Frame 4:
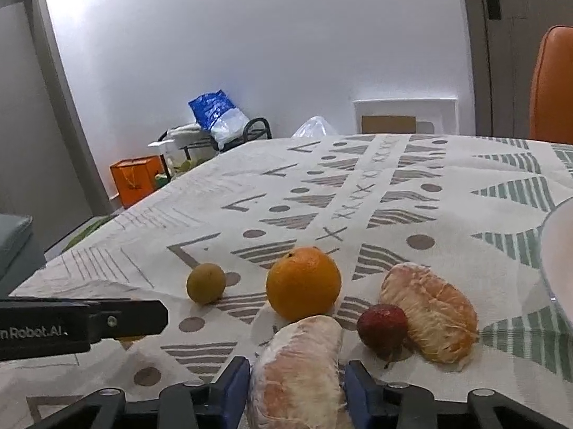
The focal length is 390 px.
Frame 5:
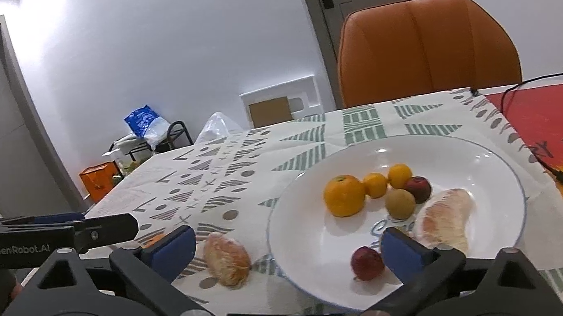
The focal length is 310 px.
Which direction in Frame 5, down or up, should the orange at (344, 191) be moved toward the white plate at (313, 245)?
down

